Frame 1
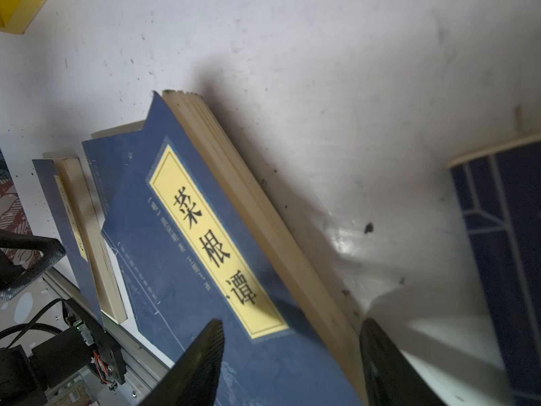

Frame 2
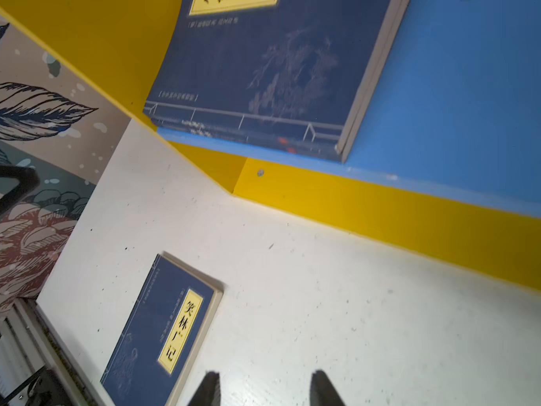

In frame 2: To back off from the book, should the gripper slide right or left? right
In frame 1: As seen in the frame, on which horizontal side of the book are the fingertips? left
